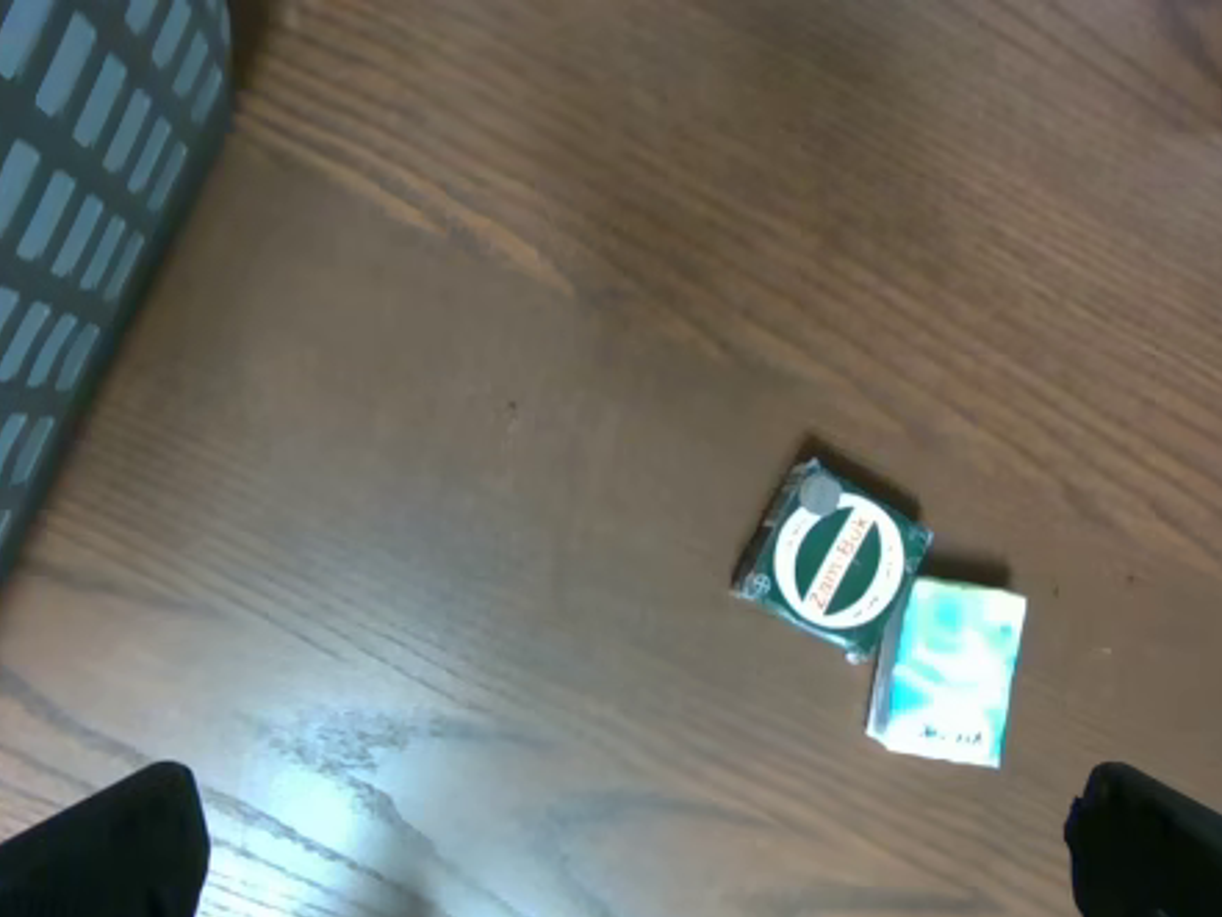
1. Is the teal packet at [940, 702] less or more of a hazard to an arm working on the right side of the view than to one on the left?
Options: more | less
more
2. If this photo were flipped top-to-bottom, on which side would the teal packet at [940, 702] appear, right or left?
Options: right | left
right
